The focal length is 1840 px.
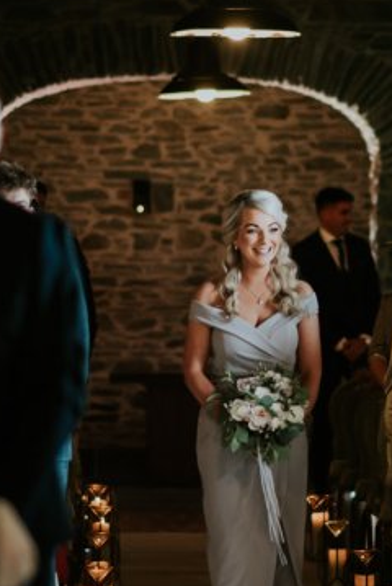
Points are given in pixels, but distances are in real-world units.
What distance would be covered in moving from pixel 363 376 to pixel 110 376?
20.1 ft

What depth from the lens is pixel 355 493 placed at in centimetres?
812

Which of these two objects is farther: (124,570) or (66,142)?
(66,142)

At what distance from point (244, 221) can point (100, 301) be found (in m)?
10.0

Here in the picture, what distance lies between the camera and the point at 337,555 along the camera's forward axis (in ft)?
27.2

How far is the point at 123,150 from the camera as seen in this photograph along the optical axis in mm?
15717

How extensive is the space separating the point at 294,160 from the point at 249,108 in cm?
59

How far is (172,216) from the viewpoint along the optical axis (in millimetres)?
15882

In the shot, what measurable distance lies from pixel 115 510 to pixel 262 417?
2.31 metres

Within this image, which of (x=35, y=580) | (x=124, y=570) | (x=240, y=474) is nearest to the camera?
(x=35, y=580)

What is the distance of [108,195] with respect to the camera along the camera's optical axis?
15.8 metres

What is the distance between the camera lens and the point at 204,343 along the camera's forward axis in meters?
5.95

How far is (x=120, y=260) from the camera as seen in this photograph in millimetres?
15891

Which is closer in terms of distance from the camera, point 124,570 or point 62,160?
point 124,570

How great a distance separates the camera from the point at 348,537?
26.2ft

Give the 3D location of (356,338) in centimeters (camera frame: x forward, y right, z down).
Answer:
(1103, 96, 27)

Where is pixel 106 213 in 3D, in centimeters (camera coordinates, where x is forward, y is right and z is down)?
(1583, -76, -69)

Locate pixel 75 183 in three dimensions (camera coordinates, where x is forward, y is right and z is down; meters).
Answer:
(15.72, -1.02, -0.93)

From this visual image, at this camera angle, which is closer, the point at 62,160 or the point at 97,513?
the point at 97,513

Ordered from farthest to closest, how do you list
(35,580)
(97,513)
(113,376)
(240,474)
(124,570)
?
(113,376) > (124,570) > (97,513) > (240,474) > (35,580)

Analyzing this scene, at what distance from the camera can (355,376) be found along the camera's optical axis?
9.19m

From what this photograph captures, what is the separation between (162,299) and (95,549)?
29.6 feet

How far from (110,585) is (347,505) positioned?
2.03m
